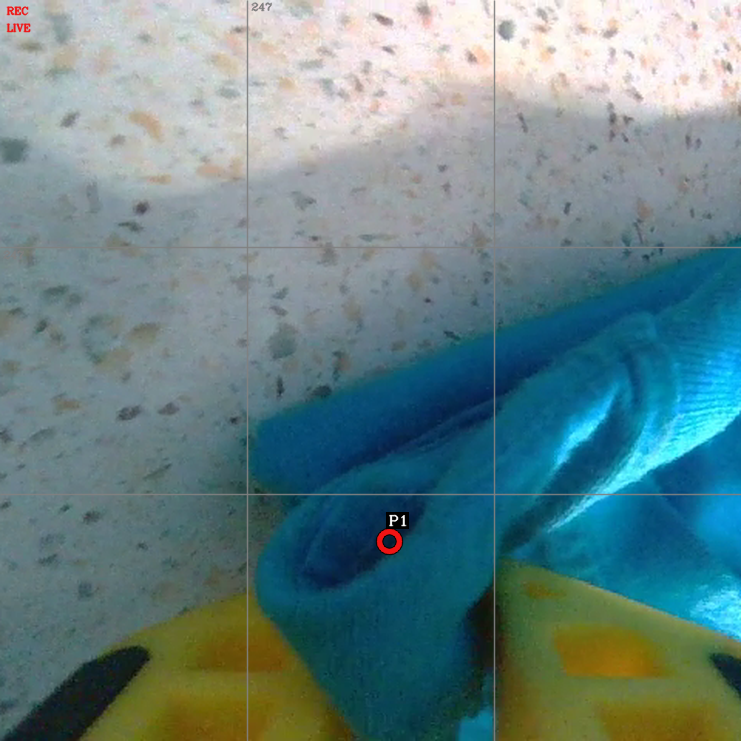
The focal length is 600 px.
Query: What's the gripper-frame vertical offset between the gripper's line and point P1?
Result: Up 1.8 cm
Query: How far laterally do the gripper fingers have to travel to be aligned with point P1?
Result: Left 0.5 cm
